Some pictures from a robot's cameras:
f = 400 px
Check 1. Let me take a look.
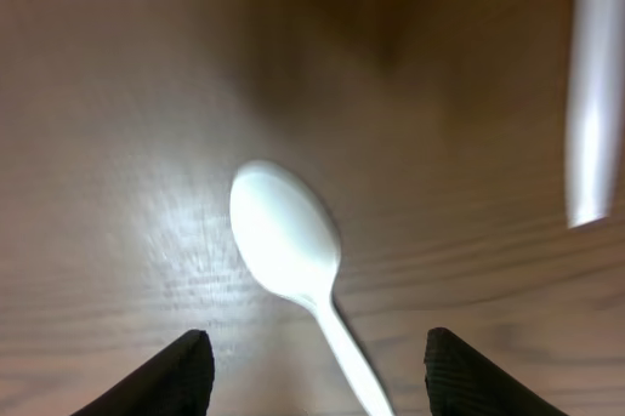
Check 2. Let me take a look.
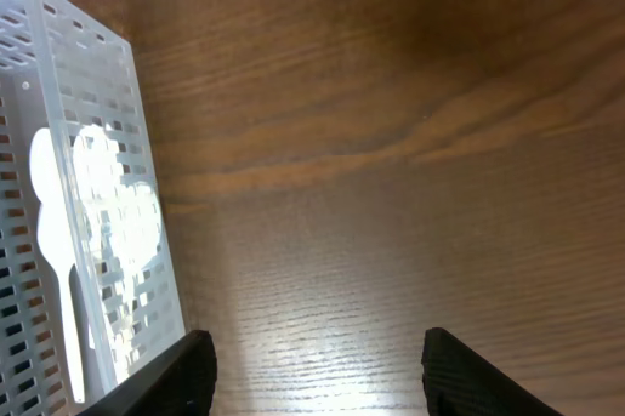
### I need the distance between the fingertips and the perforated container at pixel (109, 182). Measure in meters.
0.197 m

